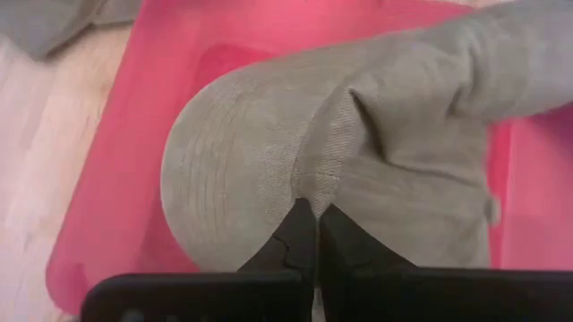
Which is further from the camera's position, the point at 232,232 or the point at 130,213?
the point at 130,213

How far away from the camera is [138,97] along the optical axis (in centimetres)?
21.7

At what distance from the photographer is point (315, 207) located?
3.81 inches

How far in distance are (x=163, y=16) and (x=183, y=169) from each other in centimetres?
16.5

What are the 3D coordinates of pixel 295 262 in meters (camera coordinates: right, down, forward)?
(0.002, 0.021, 0.061)

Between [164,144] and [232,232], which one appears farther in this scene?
[164,144]

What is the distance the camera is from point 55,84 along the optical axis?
22.0cm

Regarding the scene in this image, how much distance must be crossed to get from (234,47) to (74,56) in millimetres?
125

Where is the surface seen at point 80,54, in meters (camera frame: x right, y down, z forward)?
(-0.161, -0.085, 0.225)

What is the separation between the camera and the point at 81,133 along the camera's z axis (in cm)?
21.3

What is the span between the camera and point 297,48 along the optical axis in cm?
22.6

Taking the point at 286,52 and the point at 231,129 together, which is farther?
the point at 286,52

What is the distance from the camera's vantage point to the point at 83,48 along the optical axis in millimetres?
226

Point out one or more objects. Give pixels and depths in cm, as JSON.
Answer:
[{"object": "tan hat", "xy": [259, 170], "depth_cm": 11.4}, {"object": "pink bin", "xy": [134, 125], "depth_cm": 21.2}]

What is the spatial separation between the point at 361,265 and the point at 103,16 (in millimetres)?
270

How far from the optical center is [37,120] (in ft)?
0.705

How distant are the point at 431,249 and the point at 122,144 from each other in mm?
211

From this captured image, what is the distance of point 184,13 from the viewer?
0.231 metres
